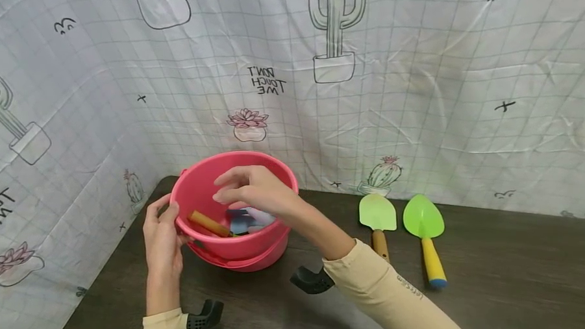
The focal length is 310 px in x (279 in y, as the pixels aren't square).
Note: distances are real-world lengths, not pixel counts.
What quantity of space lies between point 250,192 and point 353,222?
0.317 metres

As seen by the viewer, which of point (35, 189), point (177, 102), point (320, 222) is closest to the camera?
point (320, 222)

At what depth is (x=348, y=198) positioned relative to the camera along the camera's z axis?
26.92 inches

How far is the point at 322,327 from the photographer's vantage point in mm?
490

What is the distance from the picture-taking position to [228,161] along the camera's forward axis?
1.837ft

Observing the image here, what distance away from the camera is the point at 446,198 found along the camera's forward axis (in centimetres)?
65.4

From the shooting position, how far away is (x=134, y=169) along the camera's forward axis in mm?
672

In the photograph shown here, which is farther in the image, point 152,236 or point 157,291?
point 152,236

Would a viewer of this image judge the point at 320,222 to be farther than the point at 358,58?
No

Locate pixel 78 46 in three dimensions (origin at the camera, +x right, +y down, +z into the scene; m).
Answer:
(-0.347, -0.214, 0.481)

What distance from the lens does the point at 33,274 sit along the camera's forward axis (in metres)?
0.442

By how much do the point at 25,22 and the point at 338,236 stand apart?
520mm

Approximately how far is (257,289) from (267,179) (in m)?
0.275

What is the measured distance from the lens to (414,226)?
61.8cm

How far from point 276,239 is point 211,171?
186mm

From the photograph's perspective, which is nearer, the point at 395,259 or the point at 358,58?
the point at 358,58

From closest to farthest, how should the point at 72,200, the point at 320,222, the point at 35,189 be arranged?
the point at 320,222
the point at 35,189
the point at 72,200

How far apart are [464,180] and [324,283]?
1.240ft

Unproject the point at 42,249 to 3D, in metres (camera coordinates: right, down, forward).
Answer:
(-0.384, 0.145, 0.433)

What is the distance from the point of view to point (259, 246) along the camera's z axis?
18.96 inches

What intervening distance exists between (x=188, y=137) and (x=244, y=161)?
0.165 metres

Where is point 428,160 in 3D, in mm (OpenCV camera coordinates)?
(239, -7, 591)

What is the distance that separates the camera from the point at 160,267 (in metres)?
0.393
